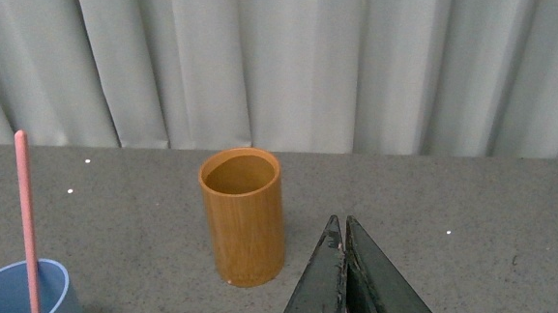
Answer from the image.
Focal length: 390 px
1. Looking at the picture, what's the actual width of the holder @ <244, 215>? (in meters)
0.075 m
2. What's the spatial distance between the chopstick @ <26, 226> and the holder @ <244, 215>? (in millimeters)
168 mm
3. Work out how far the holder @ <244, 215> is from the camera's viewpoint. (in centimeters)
36.0 cm
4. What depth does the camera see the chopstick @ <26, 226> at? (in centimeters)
27.0 cm
